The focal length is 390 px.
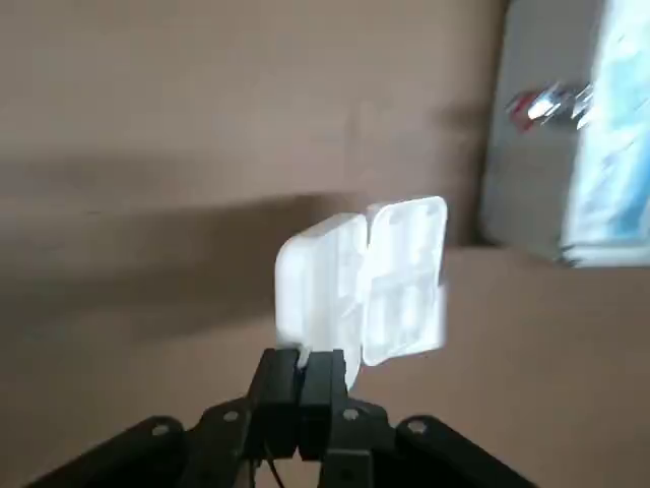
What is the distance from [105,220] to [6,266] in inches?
3.24

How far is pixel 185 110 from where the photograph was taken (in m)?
0.32

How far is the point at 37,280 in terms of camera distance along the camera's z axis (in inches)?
12.55

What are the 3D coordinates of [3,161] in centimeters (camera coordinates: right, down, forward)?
(-24.5, -6.6, 29.5)

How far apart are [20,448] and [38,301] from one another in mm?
138

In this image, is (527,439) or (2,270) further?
(527,439)

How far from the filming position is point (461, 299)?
44.3 cm

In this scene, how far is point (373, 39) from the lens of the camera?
1.150 feet

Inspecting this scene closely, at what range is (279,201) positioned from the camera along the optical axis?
0.36 metres

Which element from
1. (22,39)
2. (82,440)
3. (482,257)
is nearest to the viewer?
(22,39)

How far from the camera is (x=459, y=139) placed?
0.40 m

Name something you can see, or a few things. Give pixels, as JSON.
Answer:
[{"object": "bandage", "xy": [366, 280]}]

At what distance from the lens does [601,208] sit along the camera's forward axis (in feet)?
1.18

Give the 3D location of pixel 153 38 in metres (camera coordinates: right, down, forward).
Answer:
(-0.136, -0.164, 0.304)

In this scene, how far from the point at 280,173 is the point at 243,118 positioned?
2.21 inches

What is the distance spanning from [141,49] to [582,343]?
59.4 centimetres

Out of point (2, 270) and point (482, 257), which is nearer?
point (2, 270)

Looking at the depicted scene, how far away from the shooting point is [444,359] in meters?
0.46
